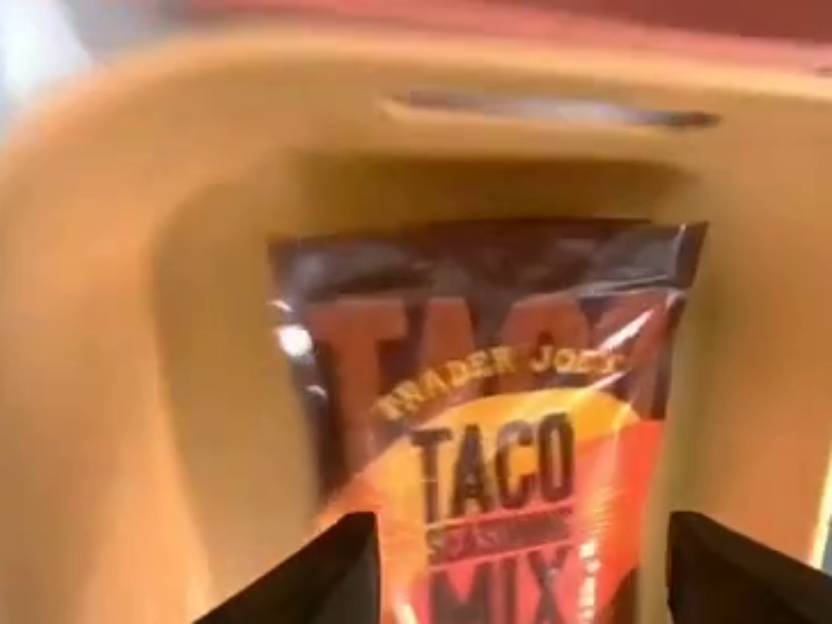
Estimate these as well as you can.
Need to align with the salmon bin located at x=108, y=427: what's my horizontal and vertical correction? Answer in meters.
Answer: Left: 0.069 m, up: 0.010 m.
my fingertips and the orange-brown foil packet located at x=475, y=331: how far apart? Answer in meters.
Answer: 0.045 m.
How far ahead of your fingertips is the salmon bin located at x=108, y=427, counting only the way the gripper faces? Answer in meters.
Answer: 0.019 m.
